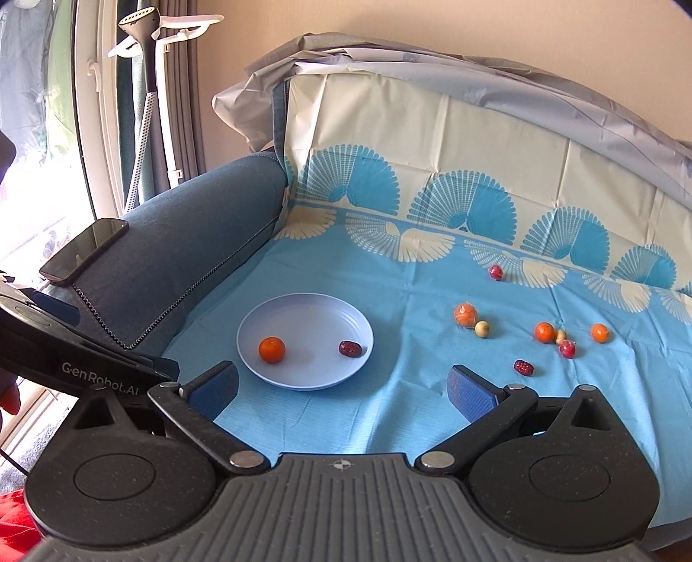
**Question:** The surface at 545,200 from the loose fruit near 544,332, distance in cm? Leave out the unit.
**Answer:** 37.3

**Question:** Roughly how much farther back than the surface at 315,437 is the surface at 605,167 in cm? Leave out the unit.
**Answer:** 21.7

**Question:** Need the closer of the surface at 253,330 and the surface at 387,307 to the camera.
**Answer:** surface at 253,330

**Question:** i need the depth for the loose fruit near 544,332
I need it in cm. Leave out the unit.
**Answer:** 48.5

